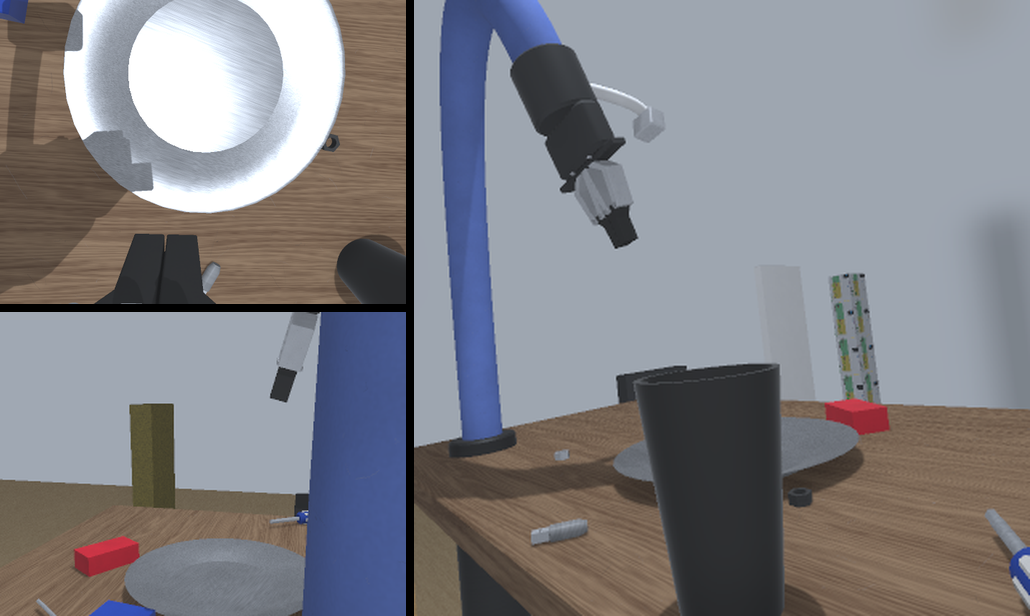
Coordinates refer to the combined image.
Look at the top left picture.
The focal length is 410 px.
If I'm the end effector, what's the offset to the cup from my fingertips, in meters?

0.171 to the right, 0.144 down, 0.151 forward

